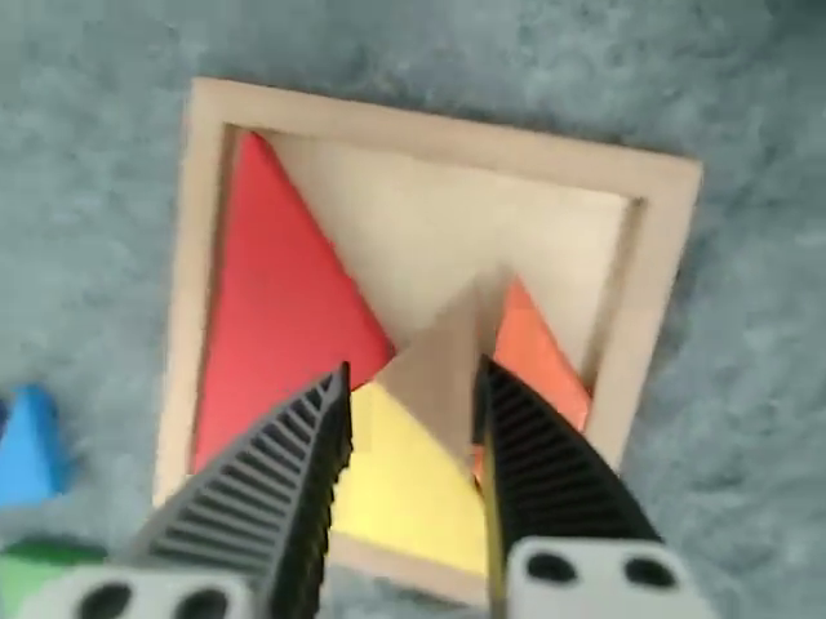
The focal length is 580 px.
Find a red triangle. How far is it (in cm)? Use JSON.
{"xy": [278, 311], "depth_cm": 15.1}
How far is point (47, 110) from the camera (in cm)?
16.4
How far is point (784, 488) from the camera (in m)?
0.143
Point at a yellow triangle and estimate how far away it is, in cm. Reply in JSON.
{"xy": [407, 472], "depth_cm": 15.2}
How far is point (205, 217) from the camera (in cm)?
15.0
